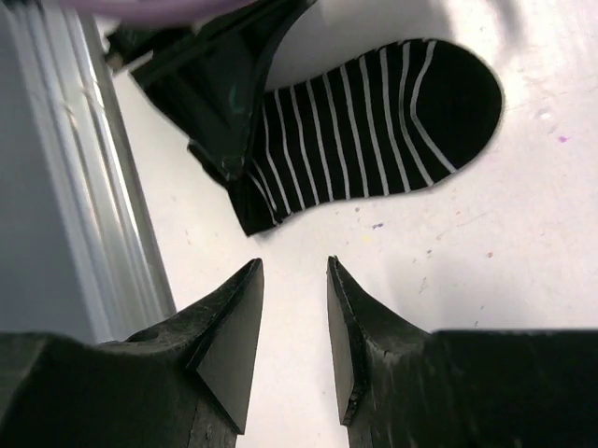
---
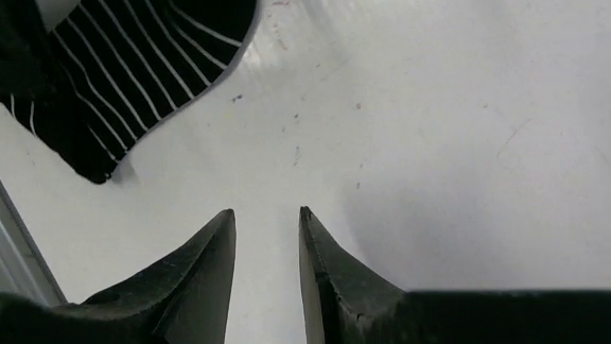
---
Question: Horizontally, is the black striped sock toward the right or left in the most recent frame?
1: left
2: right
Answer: 1

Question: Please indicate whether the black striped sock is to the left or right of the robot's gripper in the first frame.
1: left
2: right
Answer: 2

